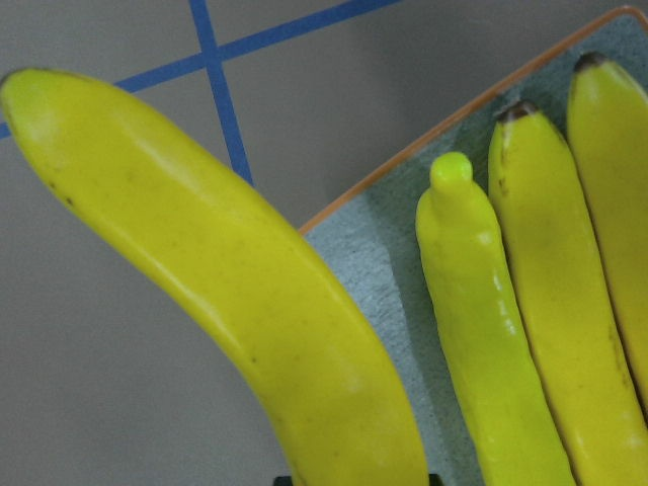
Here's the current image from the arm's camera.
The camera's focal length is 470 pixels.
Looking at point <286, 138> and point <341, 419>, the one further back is point <286, 138>.
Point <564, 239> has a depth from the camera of 0.196 metres.
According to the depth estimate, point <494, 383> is 0.201 metres from the camera.
